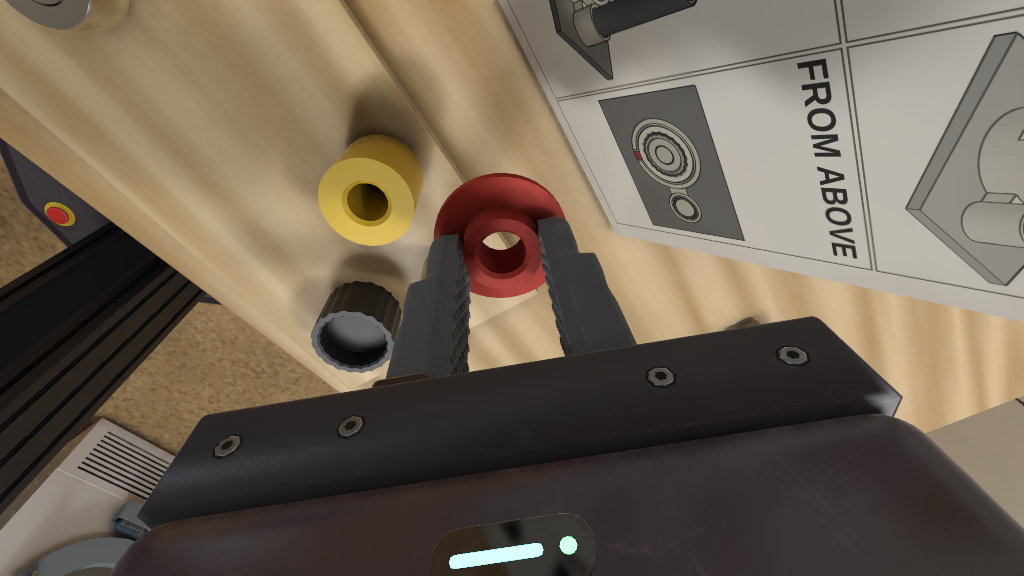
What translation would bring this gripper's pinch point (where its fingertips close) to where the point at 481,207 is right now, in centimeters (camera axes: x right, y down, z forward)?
(-0.7, -1.5, -0.6)

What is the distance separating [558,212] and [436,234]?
0.147 feet

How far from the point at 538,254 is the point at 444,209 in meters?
0.037

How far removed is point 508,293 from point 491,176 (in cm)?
4.8

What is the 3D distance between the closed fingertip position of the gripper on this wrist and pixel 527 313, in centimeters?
15.2

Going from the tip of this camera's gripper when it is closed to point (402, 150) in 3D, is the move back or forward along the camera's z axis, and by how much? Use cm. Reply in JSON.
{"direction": "forward", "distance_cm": 6.3}

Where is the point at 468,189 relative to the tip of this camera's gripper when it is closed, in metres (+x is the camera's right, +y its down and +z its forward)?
(-0.012, -0.020, -0.010)

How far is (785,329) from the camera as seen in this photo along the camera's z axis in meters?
0.075

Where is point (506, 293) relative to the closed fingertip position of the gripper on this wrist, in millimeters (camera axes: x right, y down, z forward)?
(1, 16, 15)

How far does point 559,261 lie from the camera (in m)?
0.131

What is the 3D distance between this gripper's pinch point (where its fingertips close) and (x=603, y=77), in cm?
9.0

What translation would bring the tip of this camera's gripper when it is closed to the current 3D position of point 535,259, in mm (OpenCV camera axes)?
(12, 4, -5)

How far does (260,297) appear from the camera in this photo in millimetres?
281

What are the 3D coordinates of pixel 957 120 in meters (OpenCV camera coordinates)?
(0.108, -0.041, 0.108)

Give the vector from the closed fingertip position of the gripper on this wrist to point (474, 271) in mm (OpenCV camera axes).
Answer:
(-10, 8, -3)

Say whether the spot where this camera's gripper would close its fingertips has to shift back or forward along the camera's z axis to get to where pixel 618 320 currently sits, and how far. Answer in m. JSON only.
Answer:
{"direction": "back", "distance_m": 0.060}

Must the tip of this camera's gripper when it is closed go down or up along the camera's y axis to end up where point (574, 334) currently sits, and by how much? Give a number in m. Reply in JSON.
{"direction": "down", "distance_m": 0.024}

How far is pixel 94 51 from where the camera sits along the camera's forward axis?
0.671 feet

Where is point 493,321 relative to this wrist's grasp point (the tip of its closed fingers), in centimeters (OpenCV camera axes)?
(-1.0, 3.7, 15.1)

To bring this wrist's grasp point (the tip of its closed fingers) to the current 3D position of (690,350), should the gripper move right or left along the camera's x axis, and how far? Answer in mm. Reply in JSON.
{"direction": "right", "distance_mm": 33}
